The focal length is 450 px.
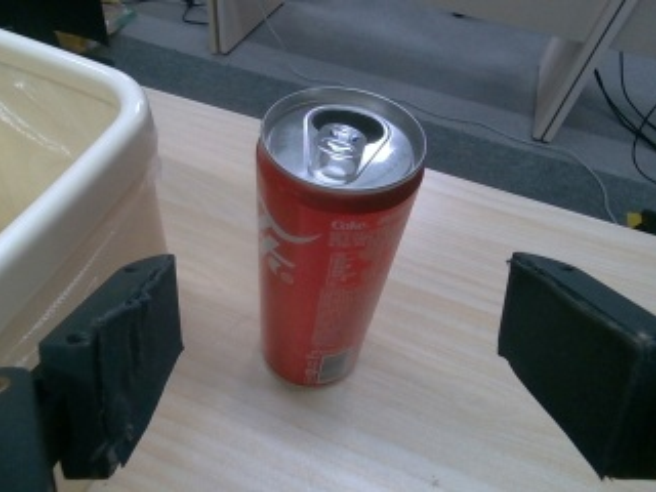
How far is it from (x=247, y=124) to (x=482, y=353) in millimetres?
260

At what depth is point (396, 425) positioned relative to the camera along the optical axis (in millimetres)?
234

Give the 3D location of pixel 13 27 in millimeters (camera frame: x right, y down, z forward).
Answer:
(-959, -667, 1287)

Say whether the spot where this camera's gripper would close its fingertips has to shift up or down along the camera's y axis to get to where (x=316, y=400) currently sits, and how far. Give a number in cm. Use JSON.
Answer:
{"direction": "down", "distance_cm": 7.6}

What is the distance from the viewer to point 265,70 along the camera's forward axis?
5.189 feet

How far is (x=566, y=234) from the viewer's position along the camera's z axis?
1.106ft

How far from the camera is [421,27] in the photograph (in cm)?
192.6

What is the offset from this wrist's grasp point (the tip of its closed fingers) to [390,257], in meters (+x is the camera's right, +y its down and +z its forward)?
(0.022, -0.002, 0.055)

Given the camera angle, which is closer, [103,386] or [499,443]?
[103,386]

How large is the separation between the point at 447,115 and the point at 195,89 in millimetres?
852

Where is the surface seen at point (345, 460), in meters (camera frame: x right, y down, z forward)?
(0.008, 0.106, 0.220)

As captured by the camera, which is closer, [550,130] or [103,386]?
[103,386]

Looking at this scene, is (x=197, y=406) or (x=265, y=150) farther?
(x=197, y=406)

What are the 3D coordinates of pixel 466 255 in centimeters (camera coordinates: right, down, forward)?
(9.4, 0.6, 31.3)

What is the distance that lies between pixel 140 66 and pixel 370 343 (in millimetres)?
1581

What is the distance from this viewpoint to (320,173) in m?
0.134

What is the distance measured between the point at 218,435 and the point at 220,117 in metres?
0.267

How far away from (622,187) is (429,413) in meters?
1.437

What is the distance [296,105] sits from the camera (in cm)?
15.3

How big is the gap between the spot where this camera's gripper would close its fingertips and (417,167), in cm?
4.9

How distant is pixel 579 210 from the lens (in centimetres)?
130.4

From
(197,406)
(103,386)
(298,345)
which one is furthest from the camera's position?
(197,406)

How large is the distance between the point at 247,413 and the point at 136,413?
16.7cm

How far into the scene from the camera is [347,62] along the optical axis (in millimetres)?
1678

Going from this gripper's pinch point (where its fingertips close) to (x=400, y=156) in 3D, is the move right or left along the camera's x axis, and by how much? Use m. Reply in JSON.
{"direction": "right", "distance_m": 0.022}

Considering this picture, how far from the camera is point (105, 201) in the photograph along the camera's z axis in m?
0.132

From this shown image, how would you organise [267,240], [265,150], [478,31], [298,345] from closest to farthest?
1. [265,150]
2. [267,240]
3. [298,345]
4. [478,31]
